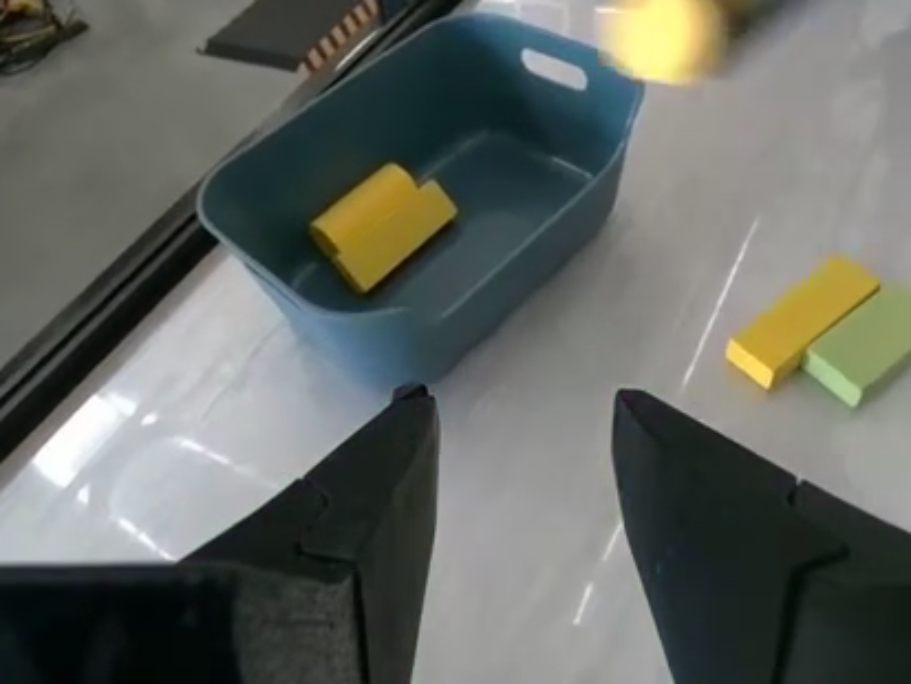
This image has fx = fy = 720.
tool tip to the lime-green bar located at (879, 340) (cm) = 27
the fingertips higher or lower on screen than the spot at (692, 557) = higher
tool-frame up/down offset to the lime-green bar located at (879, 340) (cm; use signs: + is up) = -7
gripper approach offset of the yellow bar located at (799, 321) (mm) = 209
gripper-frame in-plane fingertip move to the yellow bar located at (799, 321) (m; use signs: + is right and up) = (0.14, -0.07)
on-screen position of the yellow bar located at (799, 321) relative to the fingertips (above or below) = above
